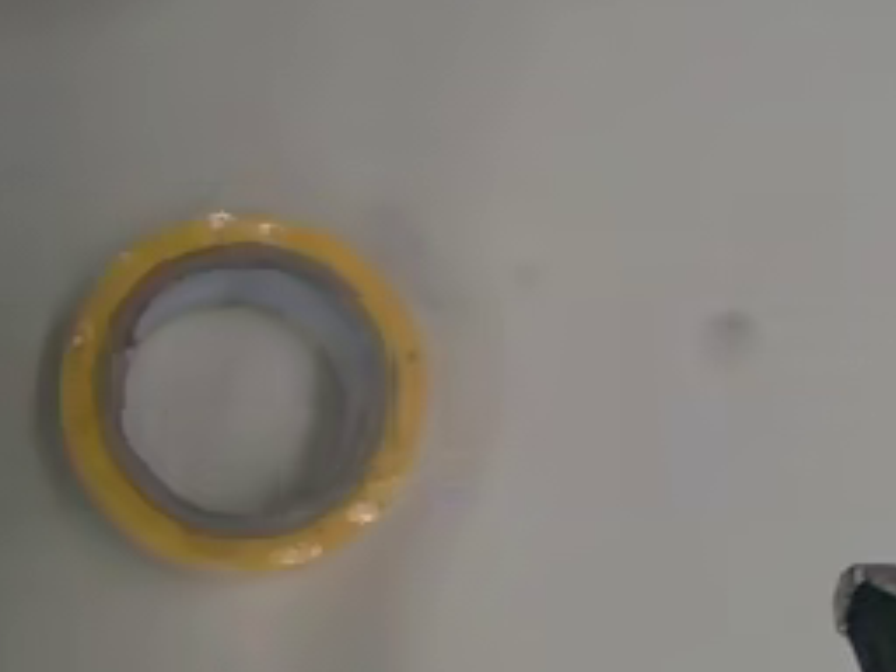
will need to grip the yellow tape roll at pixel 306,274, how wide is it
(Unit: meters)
0.048m
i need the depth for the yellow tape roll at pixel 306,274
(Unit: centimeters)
18.7cm
